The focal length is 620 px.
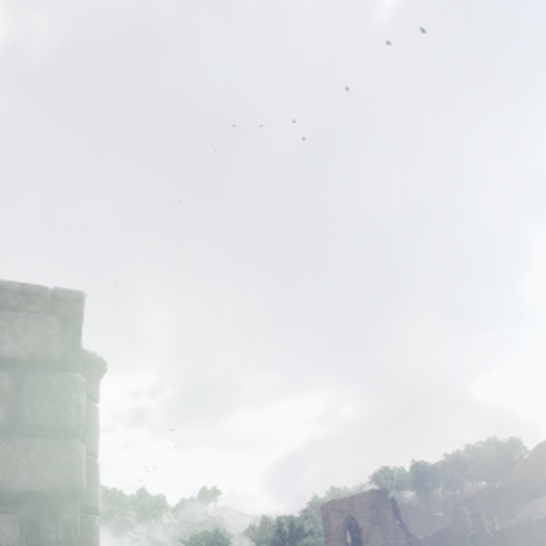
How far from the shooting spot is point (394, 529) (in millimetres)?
47639

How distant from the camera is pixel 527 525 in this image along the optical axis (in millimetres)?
47602

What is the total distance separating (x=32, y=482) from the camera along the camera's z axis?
573 cm

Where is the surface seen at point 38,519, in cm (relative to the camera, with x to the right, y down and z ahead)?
(-207, 226, 564)

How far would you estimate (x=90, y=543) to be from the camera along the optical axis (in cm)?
629

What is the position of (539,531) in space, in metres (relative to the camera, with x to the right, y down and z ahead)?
(21.94, 21.34, 46.36)

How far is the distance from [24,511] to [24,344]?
1.61 metres

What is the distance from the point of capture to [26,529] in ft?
18.3

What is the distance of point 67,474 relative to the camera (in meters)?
5.88

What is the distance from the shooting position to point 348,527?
172 ft

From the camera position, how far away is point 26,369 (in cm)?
635

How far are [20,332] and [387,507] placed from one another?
4726cm

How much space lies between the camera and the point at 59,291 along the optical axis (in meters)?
6.84

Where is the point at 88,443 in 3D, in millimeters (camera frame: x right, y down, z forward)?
(-1938, 1895, 6823)
